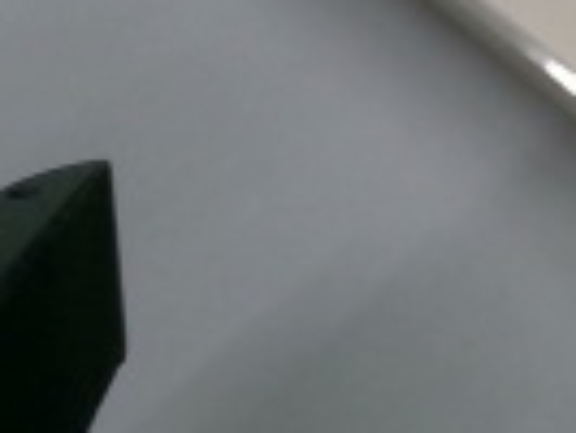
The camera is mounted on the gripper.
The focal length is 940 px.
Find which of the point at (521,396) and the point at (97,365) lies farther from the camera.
point at (521,396)
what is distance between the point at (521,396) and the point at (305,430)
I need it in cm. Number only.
3.1
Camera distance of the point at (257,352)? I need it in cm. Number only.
13.9
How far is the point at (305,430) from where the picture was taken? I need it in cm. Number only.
13.4
